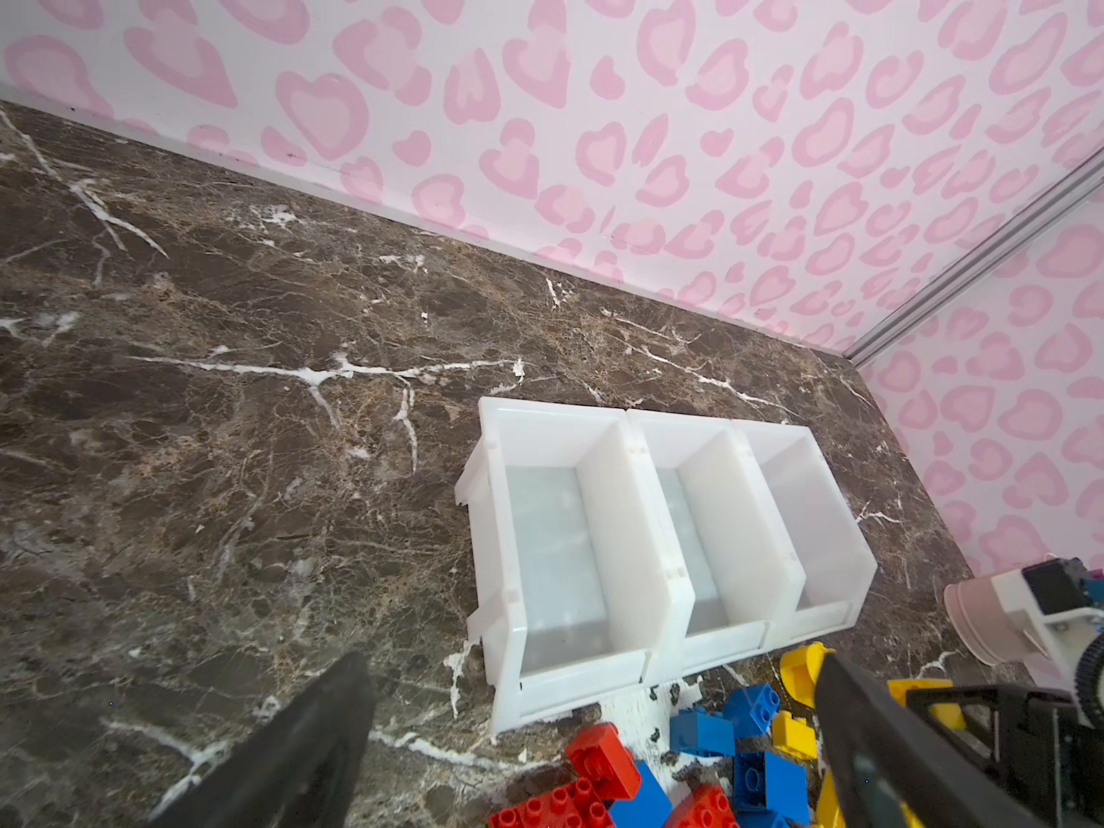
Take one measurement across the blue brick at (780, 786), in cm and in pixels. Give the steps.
Physical size ≈ 5.0 cm
Opposite edges: (733, 777), (806, 792)
Size in pixels = √((806 - 733)² + (792 - 777)²) = 75 px
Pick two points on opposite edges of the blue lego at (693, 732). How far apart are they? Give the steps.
Physical size ≈ 4.4 cm
Opposite edges: (670, 732), (733, 732)
Size in pixels = 733 - 670 = 63 px
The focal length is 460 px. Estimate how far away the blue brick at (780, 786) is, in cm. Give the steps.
Distance from the camera = focal length · physical size / size in pixels = 460 · 5.0 / 75 = 30.7 cm
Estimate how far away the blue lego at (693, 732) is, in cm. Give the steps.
Distance from the camera = focal length · physical size / size in pixels = 460 · 4.4 / 63 = 32.1 cm
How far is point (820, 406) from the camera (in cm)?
70.9
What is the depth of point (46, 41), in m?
0.35
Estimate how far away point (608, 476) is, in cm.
36.3
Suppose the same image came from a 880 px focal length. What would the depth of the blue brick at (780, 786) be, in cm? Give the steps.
Distance from the camera = focal length · physical size / size in pixels = 880 · 5.0 / 75 = 58.7 cm
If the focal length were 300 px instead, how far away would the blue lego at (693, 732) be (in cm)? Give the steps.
Distance from the camera = focal length · physical size / size in pixels = 300 · 4.4 / 63 = 21.0 cm
